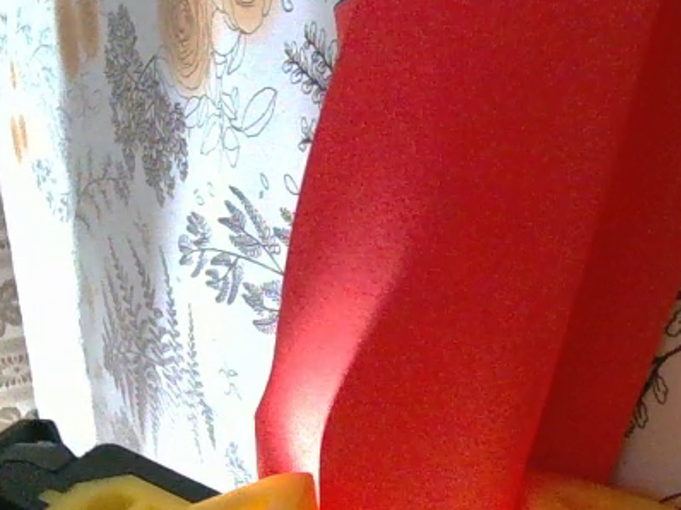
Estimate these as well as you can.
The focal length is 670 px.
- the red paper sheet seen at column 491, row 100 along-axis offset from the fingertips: 0.4 in
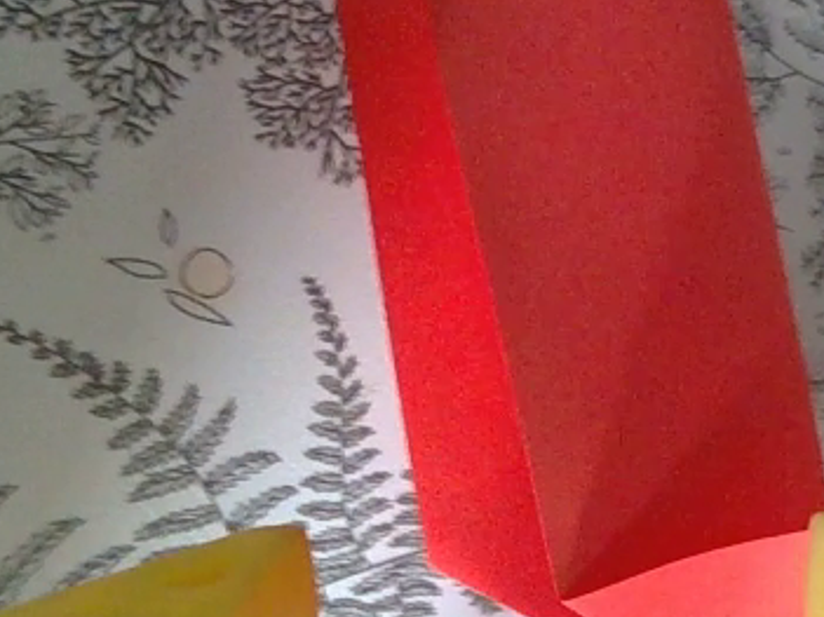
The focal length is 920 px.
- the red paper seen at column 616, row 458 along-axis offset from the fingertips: 1.6 in
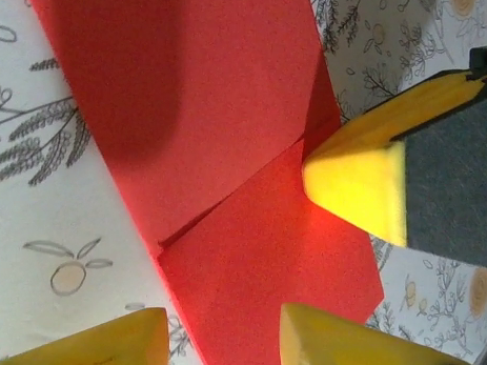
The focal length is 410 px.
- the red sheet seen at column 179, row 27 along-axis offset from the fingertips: 2.1 in
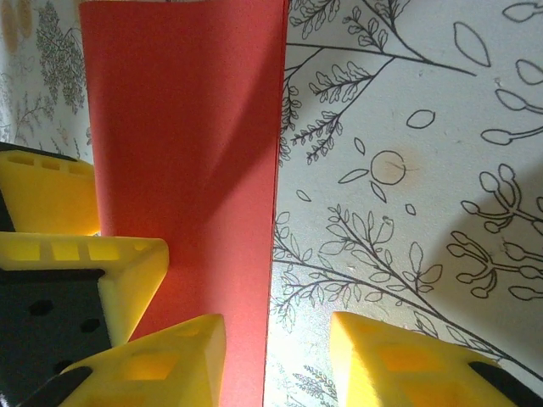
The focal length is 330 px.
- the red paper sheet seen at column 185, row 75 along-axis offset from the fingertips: 2.3 in
